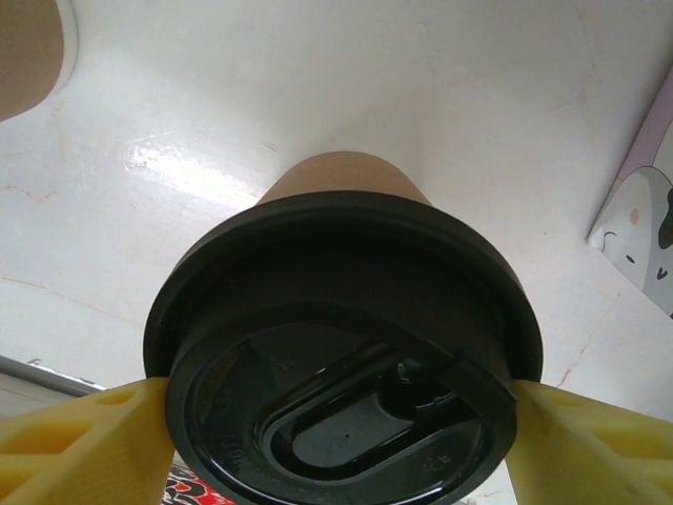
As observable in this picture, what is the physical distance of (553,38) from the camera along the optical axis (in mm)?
140

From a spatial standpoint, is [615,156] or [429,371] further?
[615,156]

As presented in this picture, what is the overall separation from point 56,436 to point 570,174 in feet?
0.589

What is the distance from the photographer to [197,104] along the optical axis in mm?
155

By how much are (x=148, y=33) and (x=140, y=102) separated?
0.025 metres

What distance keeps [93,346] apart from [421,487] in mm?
192

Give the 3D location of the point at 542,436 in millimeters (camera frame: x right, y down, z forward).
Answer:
(38, 34, 75)

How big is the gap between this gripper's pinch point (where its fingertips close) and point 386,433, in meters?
0.015

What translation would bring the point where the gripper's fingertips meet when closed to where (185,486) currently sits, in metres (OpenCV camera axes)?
(-0.088, 0.102, 0.144)

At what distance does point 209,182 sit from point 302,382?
11.5 cm

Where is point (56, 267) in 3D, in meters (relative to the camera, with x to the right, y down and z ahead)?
(-0.130, 0.007, 0.192)

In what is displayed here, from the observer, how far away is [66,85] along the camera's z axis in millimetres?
153

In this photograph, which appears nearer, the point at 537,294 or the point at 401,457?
the point at 401,457

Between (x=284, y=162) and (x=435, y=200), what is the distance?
63mm

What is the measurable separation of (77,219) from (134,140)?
0.048 metres

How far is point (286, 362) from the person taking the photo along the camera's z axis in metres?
0.075

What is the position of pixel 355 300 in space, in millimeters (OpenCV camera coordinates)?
(3, 8, 67)

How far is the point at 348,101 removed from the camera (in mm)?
152

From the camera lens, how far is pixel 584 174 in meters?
0.162

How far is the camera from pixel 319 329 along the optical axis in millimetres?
71

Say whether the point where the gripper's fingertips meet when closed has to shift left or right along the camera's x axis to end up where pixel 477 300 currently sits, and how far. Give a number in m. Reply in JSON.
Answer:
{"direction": "right", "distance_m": 0.026}

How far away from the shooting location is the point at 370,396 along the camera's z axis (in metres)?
0.077

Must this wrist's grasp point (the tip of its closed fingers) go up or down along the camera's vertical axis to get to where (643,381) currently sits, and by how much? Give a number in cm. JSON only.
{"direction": "down", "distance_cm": 3.3}

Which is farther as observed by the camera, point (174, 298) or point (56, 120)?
point (56, 120)

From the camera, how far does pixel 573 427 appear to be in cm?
6.8
